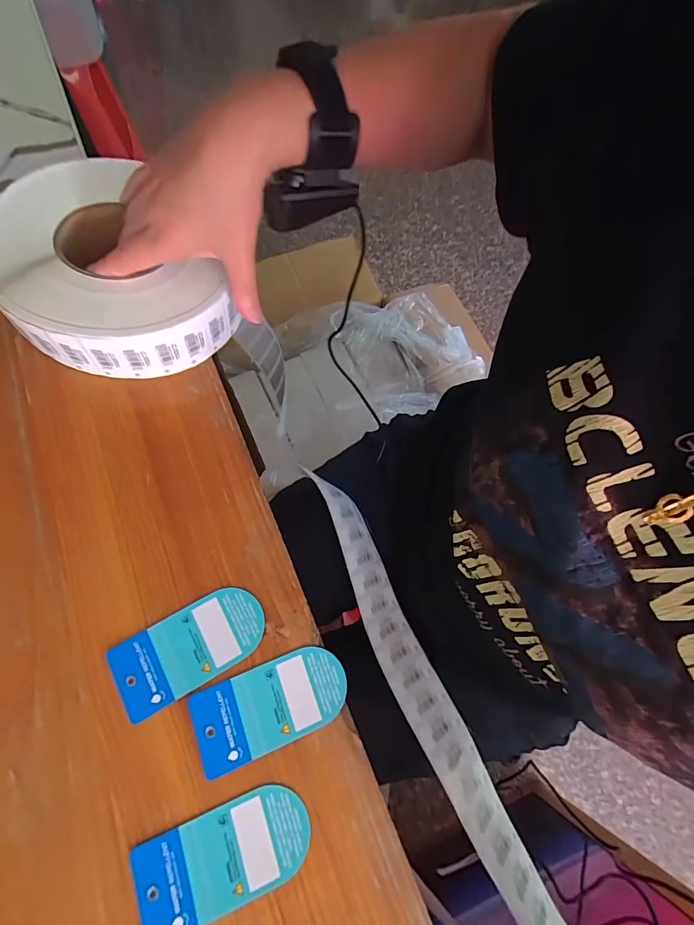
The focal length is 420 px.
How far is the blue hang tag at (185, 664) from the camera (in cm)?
26.6
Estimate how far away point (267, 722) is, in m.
0.26
